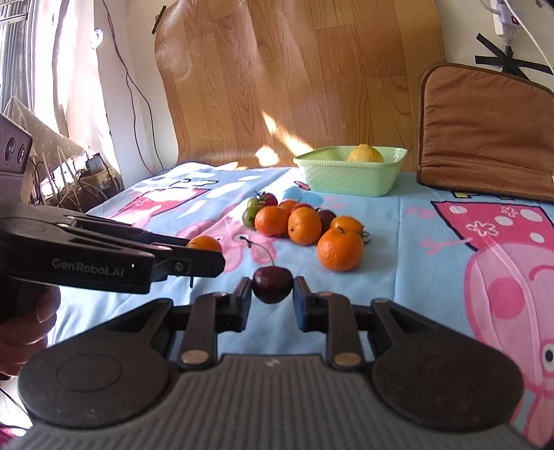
Is the spot at pixel [438, 327] nearer the camera than the spot at pixel [467, 80], or is it the reverse?

the spot at pixel [438, 327]

Depth reading at the spot at pixel [253, 343]?

0.165 metres

Judging by depth only, is the spot at pixel [87, 54] nearer to the viewer than the spot at pixel [276, 430]? Return a boolean.

false

I'd like the distance from the camera to the spot at pixel [309, 184].

0.413 metres

Please verify whether the lens is less than 1 metre from the spot at pixel [294, 37]. Return a boolean.

true

Distance from the spot at pixel [309, 184] to the spot at pixel [438, 327]?

0.364 metres

